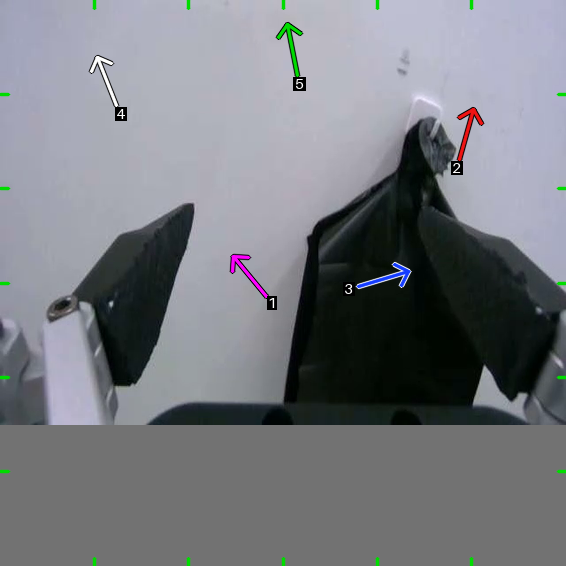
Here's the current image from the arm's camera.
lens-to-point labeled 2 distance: 0.459 meters
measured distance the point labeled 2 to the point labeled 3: 0.221 meters
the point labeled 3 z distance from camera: 0.468 meters
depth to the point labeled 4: 0.393 meters
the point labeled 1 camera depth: 0.449 meters
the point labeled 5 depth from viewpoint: 0.415 meters
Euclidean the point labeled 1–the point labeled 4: 0.282 meters
